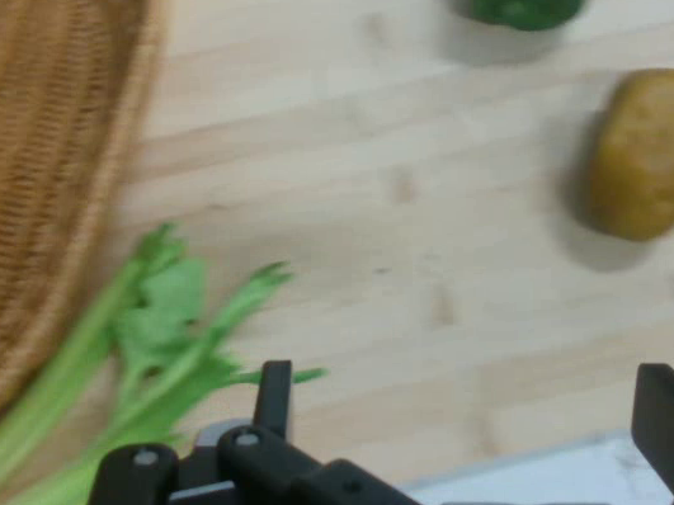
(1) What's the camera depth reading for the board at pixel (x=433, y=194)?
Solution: 42.5 cm
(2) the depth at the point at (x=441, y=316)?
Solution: 40.7 cm
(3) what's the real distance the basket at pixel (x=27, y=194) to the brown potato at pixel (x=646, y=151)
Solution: 32.2 cm
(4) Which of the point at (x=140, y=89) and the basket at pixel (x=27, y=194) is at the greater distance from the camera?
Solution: the basket at pixel (x=27, y=194)
